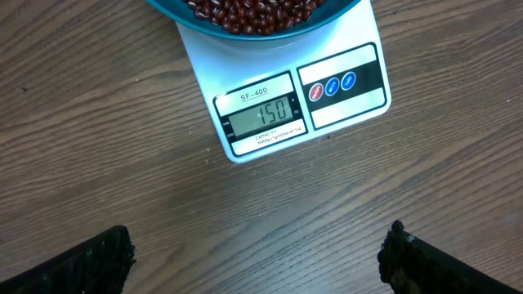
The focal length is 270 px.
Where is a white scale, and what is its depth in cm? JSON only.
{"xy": [292, 88], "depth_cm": 22.2}
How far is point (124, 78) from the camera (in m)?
0.235
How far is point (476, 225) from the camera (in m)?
0.269
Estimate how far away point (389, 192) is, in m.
0.261
